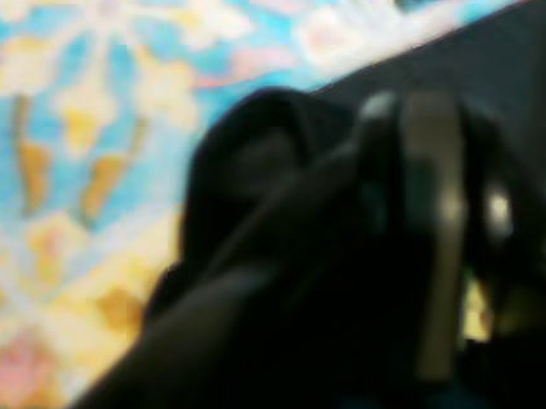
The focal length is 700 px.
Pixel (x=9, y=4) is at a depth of 0.16 m.
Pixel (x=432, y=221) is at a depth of 0.09 m.
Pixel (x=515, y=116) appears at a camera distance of 0.14 m.
